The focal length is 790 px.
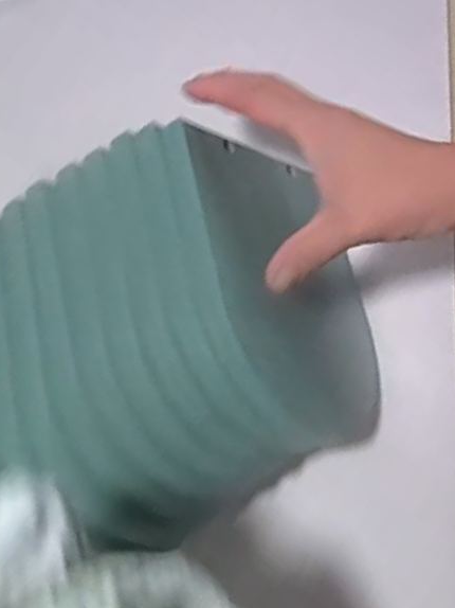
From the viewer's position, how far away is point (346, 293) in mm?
481

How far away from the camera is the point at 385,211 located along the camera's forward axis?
37.7cm

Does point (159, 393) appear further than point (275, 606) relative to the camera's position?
No

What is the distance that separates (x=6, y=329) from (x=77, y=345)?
35 mm

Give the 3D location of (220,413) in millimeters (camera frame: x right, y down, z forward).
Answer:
(-3, 51, 390)

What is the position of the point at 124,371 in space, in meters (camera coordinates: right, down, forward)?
(-0.048, 0.030, 0.386)

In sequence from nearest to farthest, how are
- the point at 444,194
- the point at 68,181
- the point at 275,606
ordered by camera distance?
the point at 444,194 → the point at 68,181 → the point at 275,606

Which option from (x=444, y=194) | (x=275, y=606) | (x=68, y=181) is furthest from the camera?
(x=275, y=606)

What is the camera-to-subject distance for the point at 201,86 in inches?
16.15

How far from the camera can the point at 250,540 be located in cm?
46.6

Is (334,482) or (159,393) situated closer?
(159,393)

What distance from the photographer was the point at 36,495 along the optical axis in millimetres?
252

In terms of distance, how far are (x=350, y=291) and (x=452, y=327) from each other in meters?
0.07

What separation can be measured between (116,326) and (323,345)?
12.1cm

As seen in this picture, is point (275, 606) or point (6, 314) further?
point (275, 606)

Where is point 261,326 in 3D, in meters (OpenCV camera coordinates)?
(0.018, 0.010, 0.406)

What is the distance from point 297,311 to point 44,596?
0.762ft

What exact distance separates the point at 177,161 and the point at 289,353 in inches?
4.54

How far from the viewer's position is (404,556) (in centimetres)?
47.2

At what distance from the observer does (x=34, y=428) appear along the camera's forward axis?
37.7cm

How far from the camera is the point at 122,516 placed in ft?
1.29

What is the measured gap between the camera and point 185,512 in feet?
1.34

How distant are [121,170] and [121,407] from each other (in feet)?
0.39
